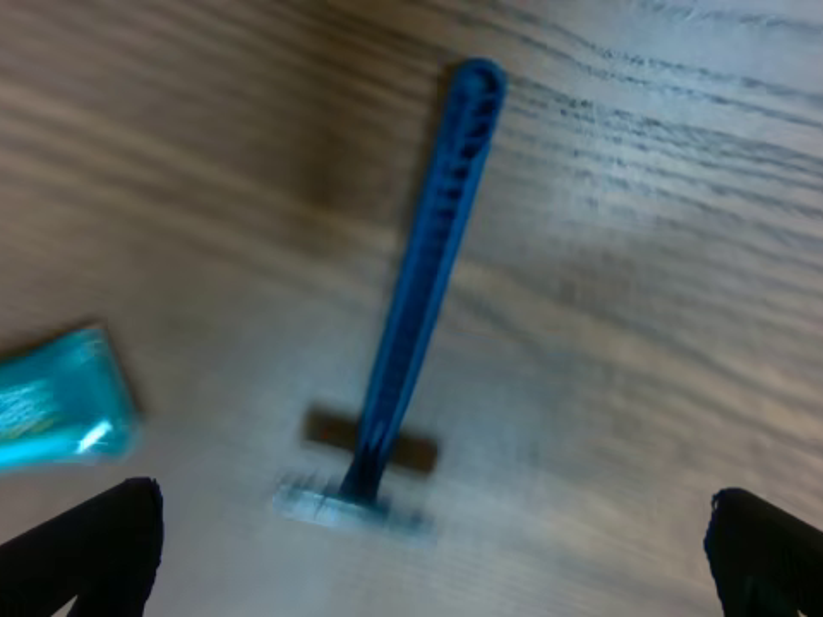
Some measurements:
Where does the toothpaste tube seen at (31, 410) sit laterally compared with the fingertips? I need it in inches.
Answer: Left by 4.1 in
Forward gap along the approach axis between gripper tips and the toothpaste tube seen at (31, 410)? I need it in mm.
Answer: 45 mm
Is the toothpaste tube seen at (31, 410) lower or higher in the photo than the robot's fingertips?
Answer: Higher
